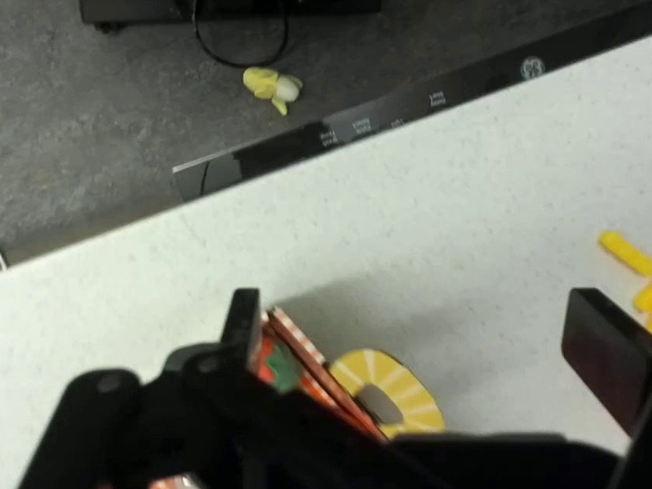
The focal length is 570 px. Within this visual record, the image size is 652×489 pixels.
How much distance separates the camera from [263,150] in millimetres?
469

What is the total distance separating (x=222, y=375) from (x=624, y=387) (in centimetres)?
9.2

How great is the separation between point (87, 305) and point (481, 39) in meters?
1.139

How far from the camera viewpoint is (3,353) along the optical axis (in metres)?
0.420

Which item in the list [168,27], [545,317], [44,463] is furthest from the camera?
[168,27]

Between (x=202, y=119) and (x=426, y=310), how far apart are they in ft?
3.081

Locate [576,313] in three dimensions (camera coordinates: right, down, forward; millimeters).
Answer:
(67, 18, 157)

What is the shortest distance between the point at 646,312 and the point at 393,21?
0.974 metres

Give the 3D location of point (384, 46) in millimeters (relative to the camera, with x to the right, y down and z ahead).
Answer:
(129, -443, 1268)

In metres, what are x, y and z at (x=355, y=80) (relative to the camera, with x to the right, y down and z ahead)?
(0.066, -0.369, 1.275)

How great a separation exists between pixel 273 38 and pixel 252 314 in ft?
3.953

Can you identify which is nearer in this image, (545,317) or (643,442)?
(643,442)

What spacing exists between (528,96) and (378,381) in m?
0.241

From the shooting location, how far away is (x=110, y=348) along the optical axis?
0.428 metres

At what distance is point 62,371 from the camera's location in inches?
16.83

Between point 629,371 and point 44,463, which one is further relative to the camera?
point 629,371

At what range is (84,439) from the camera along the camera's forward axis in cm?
9.2

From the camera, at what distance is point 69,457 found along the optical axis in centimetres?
8.8

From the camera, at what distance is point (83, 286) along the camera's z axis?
0.416 metres

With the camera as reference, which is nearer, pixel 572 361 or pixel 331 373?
pixel 572 361

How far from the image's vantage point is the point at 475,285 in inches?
17.65

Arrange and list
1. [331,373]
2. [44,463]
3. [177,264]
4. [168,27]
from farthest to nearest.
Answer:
[168,27] → [177,264] → [331,373] → [44,463]

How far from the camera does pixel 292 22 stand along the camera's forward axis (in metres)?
1.239
